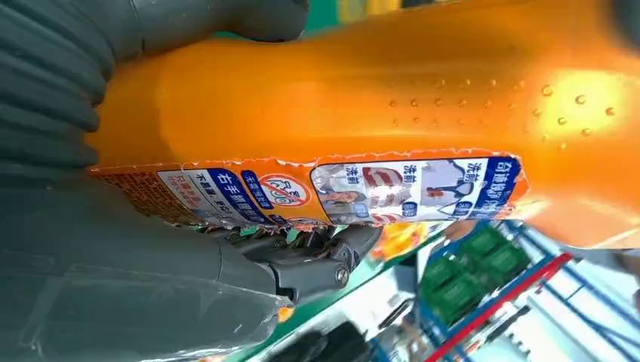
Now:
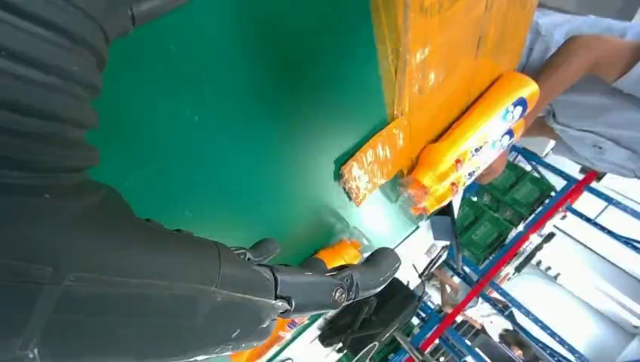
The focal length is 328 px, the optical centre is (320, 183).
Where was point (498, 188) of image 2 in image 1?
[477, 252]
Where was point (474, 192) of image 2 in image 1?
[453, 251]
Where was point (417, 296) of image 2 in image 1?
[369, 348]
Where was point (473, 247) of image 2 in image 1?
[444, 307]
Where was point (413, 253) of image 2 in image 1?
[373, 299]
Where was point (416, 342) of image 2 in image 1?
out of view
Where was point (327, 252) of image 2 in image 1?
hidden
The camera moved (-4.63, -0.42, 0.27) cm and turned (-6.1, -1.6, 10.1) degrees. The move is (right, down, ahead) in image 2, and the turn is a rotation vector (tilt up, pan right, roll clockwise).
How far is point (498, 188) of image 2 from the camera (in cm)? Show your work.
In image 1: (477, 252)
Lens distortion: small
Corrected for the turn = (477, 252) rotated by (6.1, 1.6, -10.1) degrees = (493, 188)
Parallax in x = 493 - 498 = -5 px, too small to triangulate
Depth ≈ 292.4 cm
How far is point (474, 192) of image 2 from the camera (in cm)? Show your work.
In image 1: (453, 251)
Lens distortion: small
Corrected for the turn = (453, 251) rotated by (6.1, 1.6, -10.1) degrees = (469, 191)
Parallax in x = 469 - 474 = -5 px, too small to triangulate
Depth ≈ 300.2 cm
